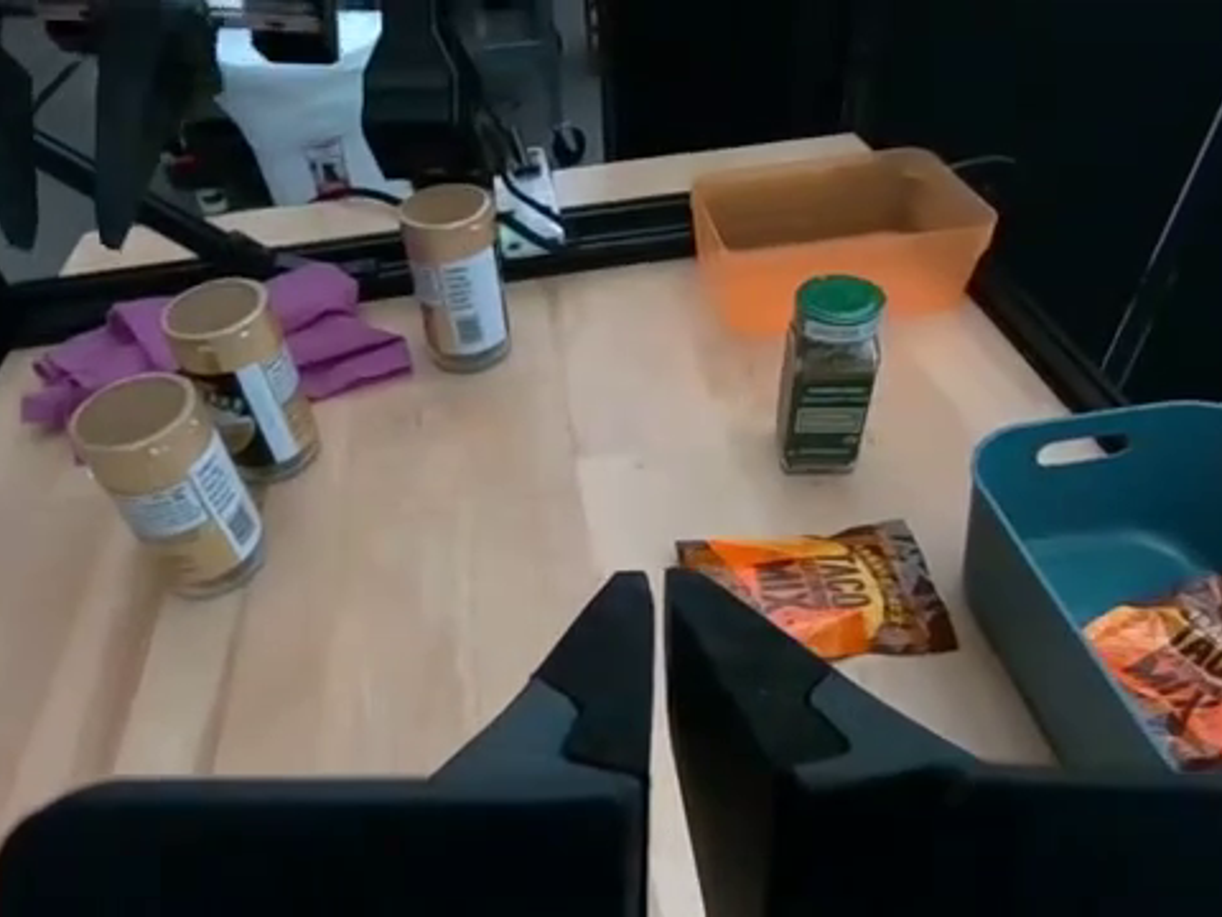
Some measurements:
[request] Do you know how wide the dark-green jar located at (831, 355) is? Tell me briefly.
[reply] Maybe 0.045m.
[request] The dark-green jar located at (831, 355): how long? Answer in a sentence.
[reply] It's 0.112m long.
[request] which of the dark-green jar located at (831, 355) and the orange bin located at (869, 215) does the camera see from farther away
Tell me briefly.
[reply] The orange bin, by depth.
